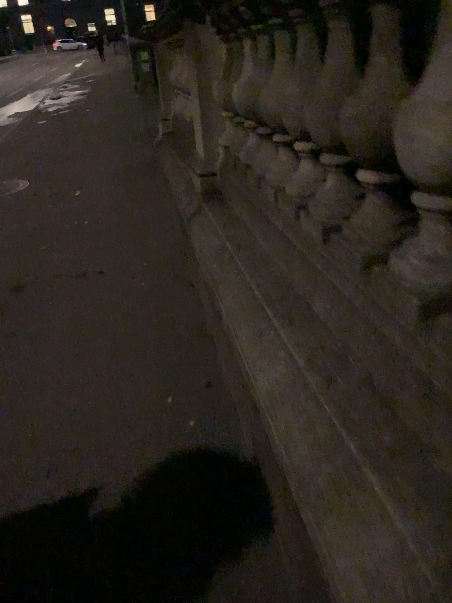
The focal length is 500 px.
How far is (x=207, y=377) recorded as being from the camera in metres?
2.17

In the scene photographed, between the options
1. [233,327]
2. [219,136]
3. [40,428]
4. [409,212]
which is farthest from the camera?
[219,136]

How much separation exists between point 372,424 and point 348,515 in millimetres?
188

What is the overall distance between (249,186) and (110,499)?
1419 mm

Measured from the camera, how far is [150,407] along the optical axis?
2.04 m

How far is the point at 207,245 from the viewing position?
2465mm

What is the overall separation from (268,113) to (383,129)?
95 cm

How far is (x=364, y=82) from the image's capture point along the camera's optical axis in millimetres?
1178

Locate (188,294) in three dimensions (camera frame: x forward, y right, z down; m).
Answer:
(2.85, -0.21, 0.00)

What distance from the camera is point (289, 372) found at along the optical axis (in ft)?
4.33

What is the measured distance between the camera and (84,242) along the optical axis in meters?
3.74

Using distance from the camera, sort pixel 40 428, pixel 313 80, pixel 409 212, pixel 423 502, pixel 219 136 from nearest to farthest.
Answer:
pixel 423 502 → pixel 409 212 → pixel 313 80 → pixel 40 428 → pixel 219 136

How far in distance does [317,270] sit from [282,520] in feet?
2.24

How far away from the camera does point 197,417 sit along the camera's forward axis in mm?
1959

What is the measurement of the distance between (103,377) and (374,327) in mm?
1479

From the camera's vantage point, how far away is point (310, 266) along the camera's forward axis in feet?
4.91

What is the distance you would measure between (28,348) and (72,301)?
0.47 meters

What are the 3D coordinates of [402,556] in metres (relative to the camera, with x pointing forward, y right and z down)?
(0.78, 0.28, 0.41)

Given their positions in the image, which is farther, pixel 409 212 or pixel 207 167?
pixel 207 167

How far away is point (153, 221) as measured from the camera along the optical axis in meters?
3.95

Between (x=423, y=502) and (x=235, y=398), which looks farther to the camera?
(x=235, y=398)

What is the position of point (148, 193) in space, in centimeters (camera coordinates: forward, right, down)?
(462, -71, -94)

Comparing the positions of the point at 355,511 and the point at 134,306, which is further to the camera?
the point at 134,306
